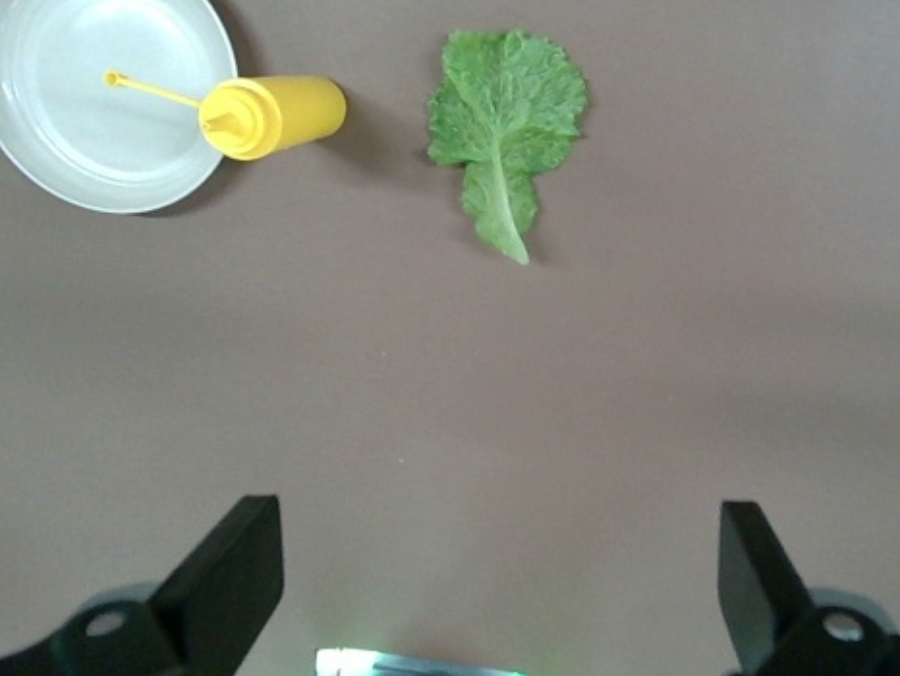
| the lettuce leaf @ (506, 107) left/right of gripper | Left. |
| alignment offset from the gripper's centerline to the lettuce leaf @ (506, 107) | 22 mm to the left, 117 mm up. |
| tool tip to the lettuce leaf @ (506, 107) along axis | 408 mm. |
